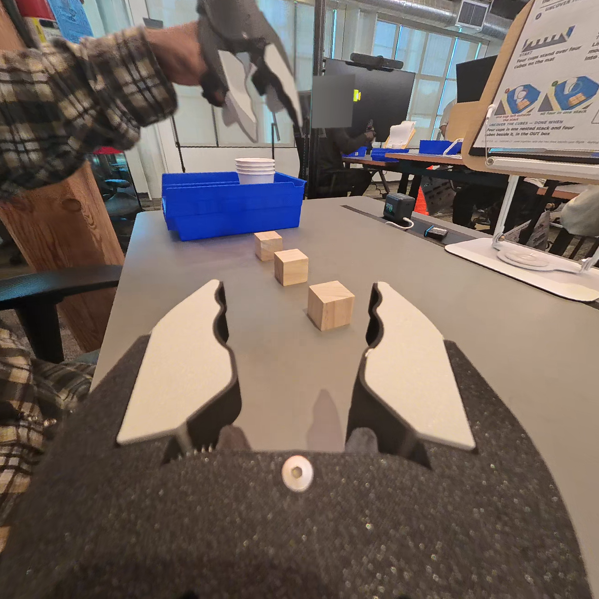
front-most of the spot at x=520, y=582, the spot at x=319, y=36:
The spot at x=520, y=582.
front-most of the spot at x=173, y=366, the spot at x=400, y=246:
The spot at x=173, y=366.
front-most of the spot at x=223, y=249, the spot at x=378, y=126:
The spot at x=223, y=249.
